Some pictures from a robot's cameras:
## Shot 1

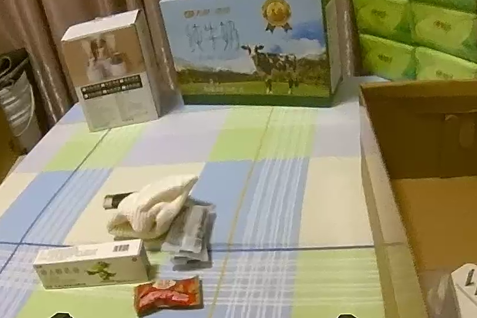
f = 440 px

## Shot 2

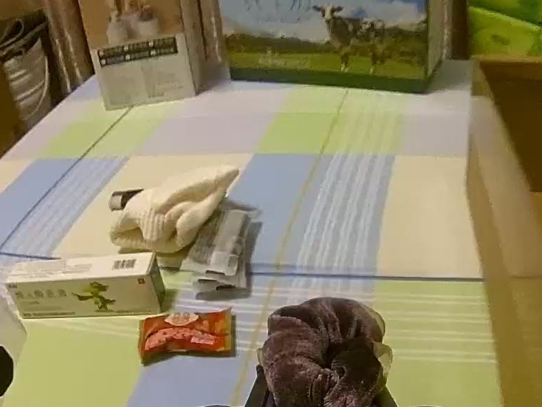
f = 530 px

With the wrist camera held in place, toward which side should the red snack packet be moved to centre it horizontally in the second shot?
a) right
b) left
a) right
